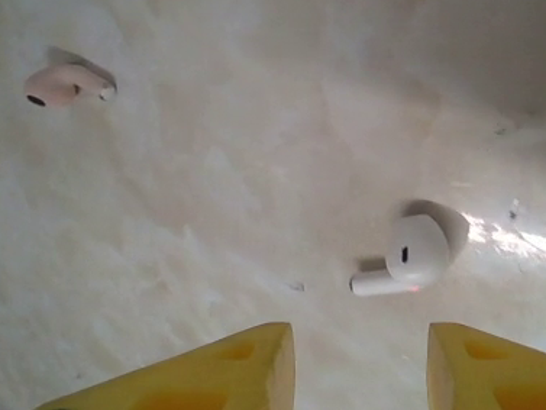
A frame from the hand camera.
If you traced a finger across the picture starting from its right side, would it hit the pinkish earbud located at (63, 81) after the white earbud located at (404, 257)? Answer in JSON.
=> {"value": "yes"}
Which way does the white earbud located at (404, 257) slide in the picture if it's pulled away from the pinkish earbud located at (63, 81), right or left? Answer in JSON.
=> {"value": "right"}
